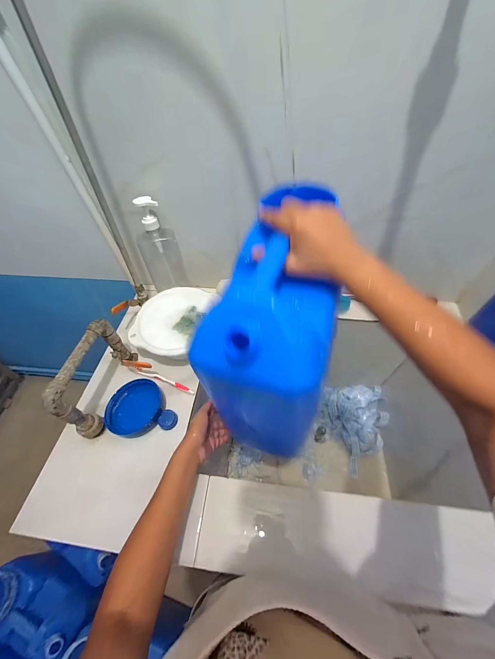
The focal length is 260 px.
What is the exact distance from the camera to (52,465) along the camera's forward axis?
1.660 feet

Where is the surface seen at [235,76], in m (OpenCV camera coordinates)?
(-0.020, -0.404, 0.407)

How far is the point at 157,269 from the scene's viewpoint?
68.1 centimetres

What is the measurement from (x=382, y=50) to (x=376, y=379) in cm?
87.1

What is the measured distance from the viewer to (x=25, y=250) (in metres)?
1.149

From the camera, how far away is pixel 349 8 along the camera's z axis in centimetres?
34.9

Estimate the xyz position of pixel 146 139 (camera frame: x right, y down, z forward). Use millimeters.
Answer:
(-201, -377, 507)

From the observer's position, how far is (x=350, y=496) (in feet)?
1.546

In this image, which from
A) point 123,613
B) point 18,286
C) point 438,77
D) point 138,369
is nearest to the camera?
point 123,613

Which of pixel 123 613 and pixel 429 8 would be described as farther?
pixel 429 8

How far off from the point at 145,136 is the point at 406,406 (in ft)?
3.424

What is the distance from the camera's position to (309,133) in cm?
45.8

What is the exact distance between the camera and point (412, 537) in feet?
1.389

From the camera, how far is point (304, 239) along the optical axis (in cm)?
30.0

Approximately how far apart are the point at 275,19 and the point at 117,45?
9.78 inches

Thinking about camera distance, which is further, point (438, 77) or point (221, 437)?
point (221, 437)

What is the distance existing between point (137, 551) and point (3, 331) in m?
1.604

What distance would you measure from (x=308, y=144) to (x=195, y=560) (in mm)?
750

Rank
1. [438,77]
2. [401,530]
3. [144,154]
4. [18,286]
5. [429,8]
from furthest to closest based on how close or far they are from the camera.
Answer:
[18,286], [144,154], [401,530], [438,77], [429,8]

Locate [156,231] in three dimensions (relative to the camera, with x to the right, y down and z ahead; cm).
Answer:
(-21.4, -23.1, 60.3)

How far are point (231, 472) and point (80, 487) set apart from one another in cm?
46.8

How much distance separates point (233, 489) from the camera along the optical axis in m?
0.481

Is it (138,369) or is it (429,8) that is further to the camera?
(138,369)
